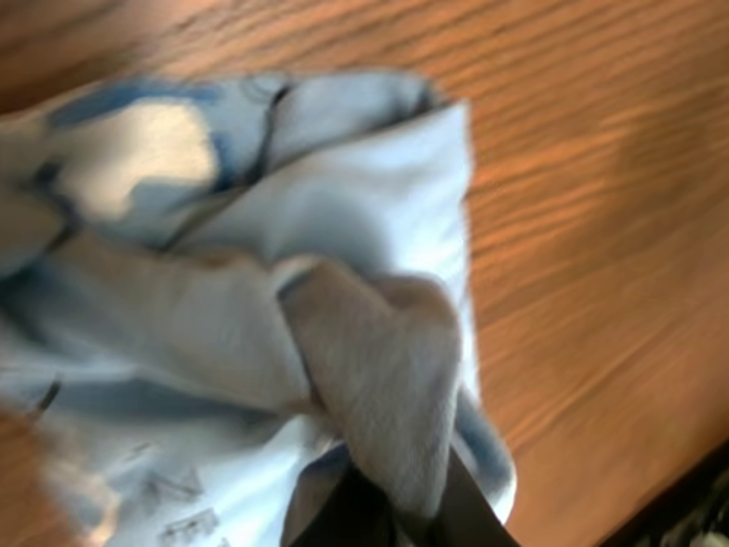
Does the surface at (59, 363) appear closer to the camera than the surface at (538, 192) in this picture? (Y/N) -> Y.
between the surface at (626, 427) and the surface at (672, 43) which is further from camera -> Farther: the surface at (626, 427)
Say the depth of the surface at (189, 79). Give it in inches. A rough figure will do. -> About 6 in from the camera.
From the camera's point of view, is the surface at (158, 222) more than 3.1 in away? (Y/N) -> Y.
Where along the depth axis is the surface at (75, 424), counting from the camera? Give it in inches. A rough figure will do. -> Roughly 6 in.
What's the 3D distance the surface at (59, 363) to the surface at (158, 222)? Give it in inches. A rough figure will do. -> About 2 in, straight-line.
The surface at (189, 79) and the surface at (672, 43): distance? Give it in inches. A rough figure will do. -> Roughly 9 in in a straight line.
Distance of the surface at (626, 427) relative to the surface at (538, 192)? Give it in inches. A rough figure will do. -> 9 in
